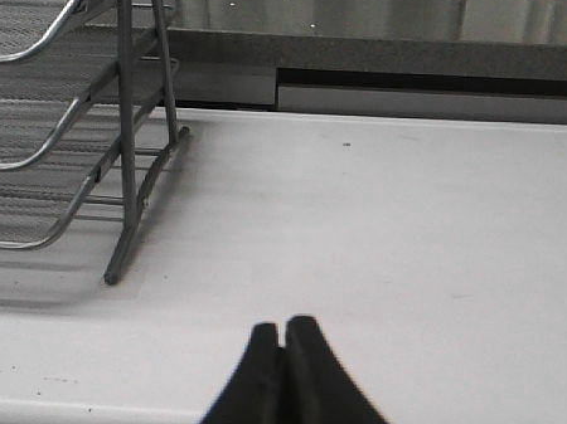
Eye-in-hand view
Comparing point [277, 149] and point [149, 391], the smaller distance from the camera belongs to point [149, 391].
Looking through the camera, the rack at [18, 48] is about 14.1in away.
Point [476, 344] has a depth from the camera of 14.9in.
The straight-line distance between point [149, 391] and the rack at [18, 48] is 8.3in.
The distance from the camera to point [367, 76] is 28.0in.
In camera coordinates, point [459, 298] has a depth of 16.5in.
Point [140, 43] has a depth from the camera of 19.2in.
